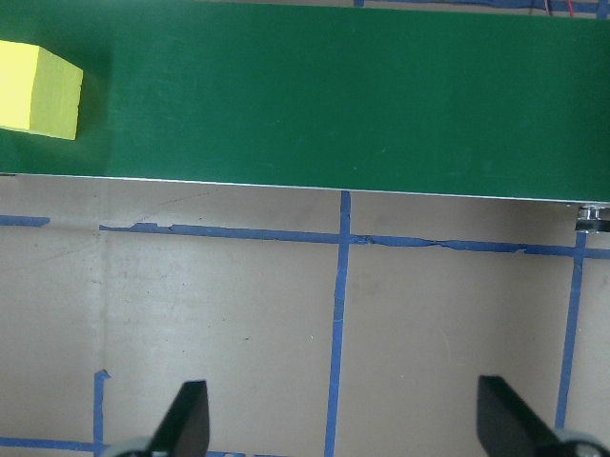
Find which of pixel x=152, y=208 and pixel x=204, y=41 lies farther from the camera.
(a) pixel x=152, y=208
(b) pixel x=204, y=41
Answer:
a
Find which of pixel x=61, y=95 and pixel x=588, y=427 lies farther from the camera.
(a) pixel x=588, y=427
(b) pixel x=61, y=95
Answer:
a
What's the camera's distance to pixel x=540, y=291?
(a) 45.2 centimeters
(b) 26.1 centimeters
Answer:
a
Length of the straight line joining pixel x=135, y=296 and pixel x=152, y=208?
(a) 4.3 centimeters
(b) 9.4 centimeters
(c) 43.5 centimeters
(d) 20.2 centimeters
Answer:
b
